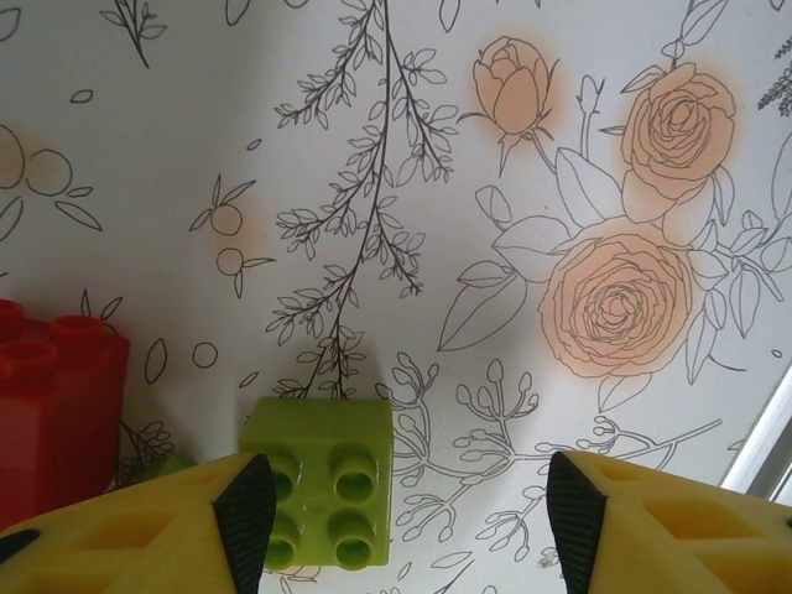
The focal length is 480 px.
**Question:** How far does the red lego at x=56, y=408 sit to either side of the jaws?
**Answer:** Left: 2.4in

